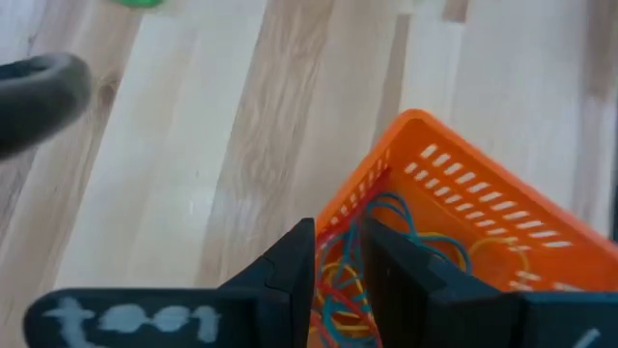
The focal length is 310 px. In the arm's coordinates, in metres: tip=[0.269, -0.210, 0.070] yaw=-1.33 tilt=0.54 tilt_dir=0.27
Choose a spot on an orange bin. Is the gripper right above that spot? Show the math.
Orange bin: at (473, 204)
Where the gripper would land: (332, 234)
Gap right in the picture ≈ 0.072 m
Gap up in the picture ≈ 0.014 m
Picture right, in the arm's axes = (cos(yaw), sin(yaw)) = (cos(-1.33), sin(-1.33)) = (0.238, -0.971)
Picture up, in the arm's axes = (-sin(yaw), cos(yaw)) = (0.971, 0.238)
Move = gap right × picture right + gap up × picture up = 0.072 × (0.238, -0.971) + 0.014 × (0.971, 0.238) = (0.031, -0.067) m
New position = tip + move = (0.269, -0.210) + (0.031, -0.067) = (0.300, -0.277) m
Distance to move = √(0.031² + (-0.067)²) = 0.074 m
Lined up (within 0.02 m)? 0.074 ≥ 0.02, so no
